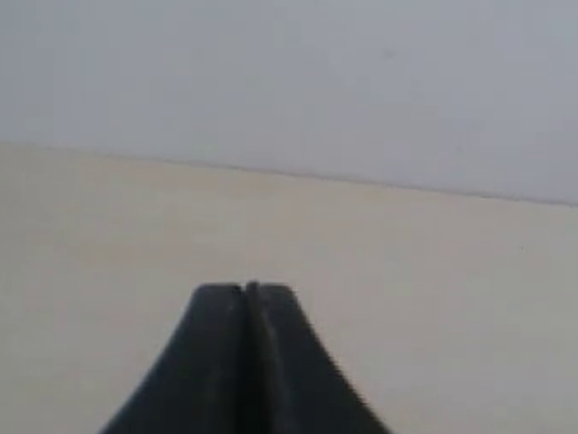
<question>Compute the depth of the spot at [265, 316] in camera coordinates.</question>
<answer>11 centimetres.</answer>
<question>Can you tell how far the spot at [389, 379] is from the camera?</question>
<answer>55 centimetres.</answer>
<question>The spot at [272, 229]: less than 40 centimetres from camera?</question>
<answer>Nope.</answer>
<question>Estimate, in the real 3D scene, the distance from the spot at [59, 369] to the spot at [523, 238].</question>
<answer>39 centimetres.</answer>
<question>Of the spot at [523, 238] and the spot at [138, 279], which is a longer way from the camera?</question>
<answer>The spot at [523, 238].</answer>
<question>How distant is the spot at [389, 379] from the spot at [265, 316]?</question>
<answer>46 centimetres.</answer>
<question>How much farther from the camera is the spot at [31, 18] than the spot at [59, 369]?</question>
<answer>12 centimetres.</answer>
